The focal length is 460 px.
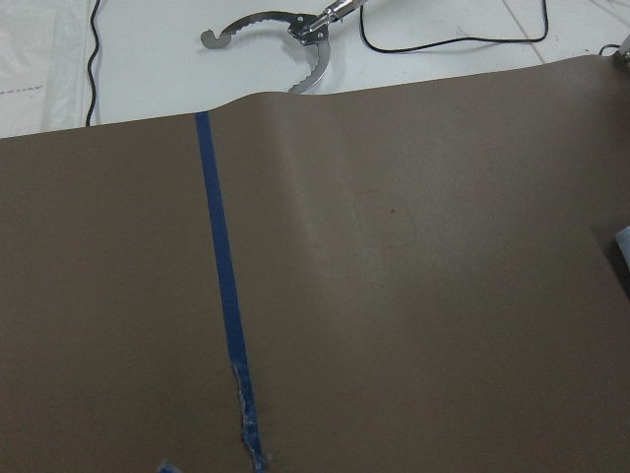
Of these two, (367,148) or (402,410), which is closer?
(402,410)

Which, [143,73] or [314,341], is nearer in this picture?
[314,341]

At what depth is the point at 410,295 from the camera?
0.961ft

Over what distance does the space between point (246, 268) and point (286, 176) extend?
0.252 ft

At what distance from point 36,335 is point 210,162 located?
157 mm

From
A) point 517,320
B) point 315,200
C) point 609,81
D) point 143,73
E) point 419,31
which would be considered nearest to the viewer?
point 517,320

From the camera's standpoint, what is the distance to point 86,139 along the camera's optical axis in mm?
339

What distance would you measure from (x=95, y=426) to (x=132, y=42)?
45.0cm

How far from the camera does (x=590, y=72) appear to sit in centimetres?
39.6

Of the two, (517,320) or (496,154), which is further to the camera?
(496,154)

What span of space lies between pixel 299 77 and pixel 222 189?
256mm

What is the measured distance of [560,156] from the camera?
35.3 centimetres

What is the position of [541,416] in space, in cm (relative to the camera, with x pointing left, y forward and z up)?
(-12.9, 26.1, -10.1)

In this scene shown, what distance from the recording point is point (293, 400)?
25.9 centimetres

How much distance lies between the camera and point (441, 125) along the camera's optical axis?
14.24 inches

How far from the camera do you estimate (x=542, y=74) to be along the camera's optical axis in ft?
1.292

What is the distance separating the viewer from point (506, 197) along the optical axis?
0.332m

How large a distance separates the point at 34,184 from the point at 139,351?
0.484 feet

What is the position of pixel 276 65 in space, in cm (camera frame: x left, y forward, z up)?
(4.6, 53.1, 20.1)

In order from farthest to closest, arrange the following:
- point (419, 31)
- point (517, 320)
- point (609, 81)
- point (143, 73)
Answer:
1. point (419, 31)
2. point (143, 73)
3. point (609, 81)
4. point (517, 320)

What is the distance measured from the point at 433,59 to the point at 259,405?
0.463 metres

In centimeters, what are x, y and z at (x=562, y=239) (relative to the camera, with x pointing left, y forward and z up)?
(-17.2, 31.8, -0.1)

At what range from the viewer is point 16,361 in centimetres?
26.3
